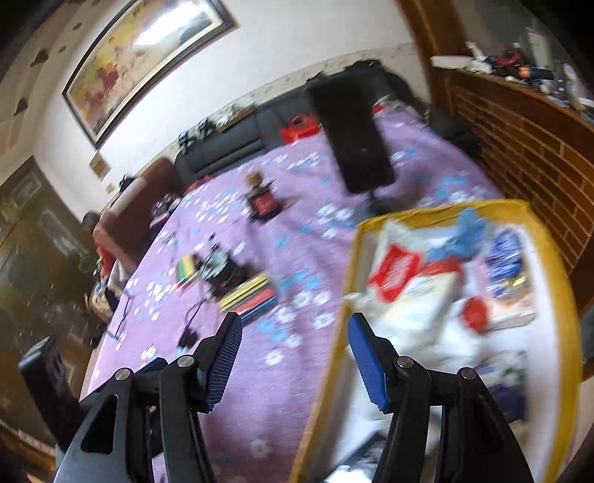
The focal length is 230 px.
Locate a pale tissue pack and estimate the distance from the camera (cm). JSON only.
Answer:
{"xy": [419, 301], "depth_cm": 15.7}

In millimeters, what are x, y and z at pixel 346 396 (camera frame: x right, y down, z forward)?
(50, 131, 182)

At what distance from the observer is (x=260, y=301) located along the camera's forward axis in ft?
0.958

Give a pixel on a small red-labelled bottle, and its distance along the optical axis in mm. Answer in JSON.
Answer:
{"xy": [261, 196], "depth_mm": 409}

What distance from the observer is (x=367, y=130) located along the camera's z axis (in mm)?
249

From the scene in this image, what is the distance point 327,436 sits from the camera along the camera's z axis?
0.526 feet

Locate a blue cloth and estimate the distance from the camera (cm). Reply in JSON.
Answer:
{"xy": [465, 233], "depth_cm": 18.4}

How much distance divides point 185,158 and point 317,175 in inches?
60.66

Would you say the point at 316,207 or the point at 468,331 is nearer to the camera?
the point at 468,331

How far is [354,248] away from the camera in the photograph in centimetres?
24.9

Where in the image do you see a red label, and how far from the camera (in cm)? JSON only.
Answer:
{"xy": [393, 266], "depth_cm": 21.1}

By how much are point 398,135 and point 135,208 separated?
5.531ft

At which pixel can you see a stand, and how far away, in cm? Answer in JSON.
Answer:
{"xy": [353, 134], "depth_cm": 25.4}

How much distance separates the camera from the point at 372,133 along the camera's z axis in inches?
9.82

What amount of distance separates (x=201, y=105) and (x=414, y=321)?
196.9 centimetres

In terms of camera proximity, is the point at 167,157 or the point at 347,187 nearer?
the point at 347,187

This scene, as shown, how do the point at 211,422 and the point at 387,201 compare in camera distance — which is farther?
the point at 387,201

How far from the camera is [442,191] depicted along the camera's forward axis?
281 mm

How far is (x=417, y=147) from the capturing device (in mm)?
369

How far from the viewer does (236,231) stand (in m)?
0.458

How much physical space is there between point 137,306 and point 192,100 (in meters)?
1.709

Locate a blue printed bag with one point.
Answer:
[505,256]

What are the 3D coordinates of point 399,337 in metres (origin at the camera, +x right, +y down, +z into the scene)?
(0.083, 0.063, 0.157)
